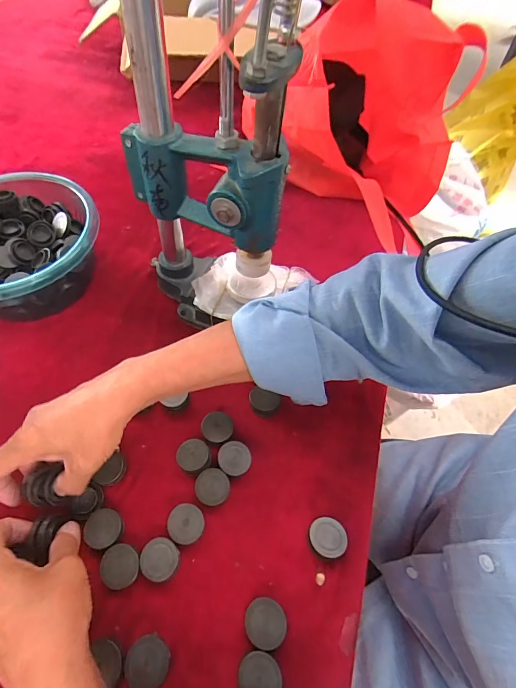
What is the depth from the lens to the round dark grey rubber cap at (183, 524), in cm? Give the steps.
Edges: (185, 503), (185, 546)
True size across the line of sight ~ 4.0 cm
Size in pixels = 546 - 503 = 43 px
Focal length ~ 360 px
Depth = focal length * true size / size in pixels = 360 * 4.0 / 43 = 33.5 cm
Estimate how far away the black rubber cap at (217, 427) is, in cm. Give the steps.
Edges: (200, 427), (234, 427)
True size across the line of sight ~ 3.6 cm
Size in pixels = 234 - 200 = 34 px
Depth = focal length * true size / size in pixels = 360 * 3.6 / 34 = 38.1 cm
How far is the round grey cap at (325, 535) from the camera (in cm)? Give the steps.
Edges: (328, 516), (328, 560)
True size across the line of sight ~ 3.9 cm
Size in pixels = 560 - 516 = 44 px
Depth = focal length * true size / size in pixels = 360 * 3.9 / 44 = 31.9 cm
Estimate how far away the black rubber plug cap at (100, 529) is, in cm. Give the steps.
Edges: (102, 507), (102, 550)
True size across the line of sight ~ 3.9 cm
Size in pixels = 550 - 507 = 43 px
Depth = focal length * true size / size in pixels = 360 * 3.9 / 43 = 32.7 cm
